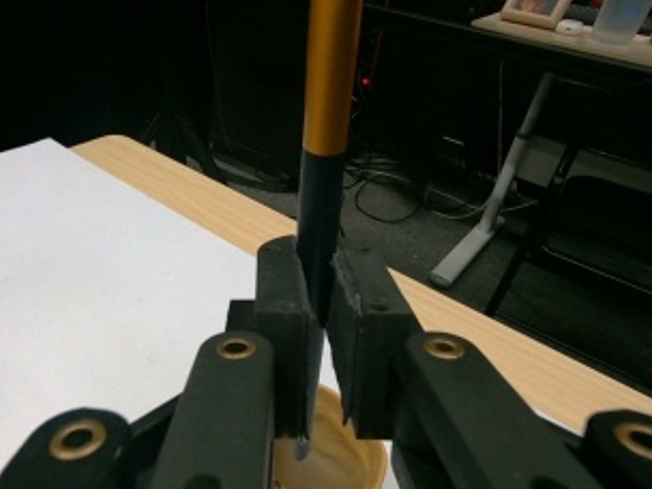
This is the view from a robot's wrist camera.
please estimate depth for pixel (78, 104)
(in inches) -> Its depth is about 48.2 in.
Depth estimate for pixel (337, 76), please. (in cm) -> Pixel (337, 76) sits about 8.0 cm away.
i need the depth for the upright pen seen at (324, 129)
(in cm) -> The depth is 8.5 cm.
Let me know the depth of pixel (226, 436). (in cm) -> Approximately 5.3 cm.
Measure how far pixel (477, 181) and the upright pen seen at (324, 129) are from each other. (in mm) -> Close to 1982 mm.
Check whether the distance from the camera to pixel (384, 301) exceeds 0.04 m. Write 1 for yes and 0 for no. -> 1
